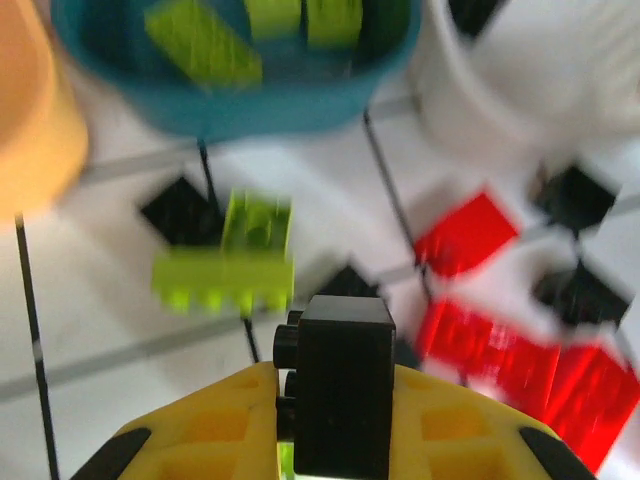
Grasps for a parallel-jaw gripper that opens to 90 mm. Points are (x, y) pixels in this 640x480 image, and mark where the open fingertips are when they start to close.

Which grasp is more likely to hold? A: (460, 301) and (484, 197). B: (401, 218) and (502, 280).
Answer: B

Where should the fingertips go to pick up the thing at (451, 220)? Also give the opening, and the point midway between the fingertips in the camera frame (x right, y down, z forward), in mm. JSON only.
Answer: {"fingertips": [[414, 206], [498, 281]], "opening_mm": 62, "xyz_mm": [77, 1, 220]}

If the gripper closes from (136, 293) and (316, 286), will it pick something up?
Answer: Yes

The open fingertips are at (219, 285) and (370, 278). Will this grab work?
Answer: No

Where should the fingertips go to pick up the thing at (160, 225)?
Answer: [[145, 290], [301, 208]]

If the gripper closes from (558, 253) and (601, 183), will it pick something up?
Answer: Yes

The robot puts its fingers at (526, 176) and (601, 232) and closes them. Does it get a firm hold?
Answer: No

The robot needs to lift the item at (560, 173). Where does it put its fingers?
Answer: [[555, 158], [575, 253]]

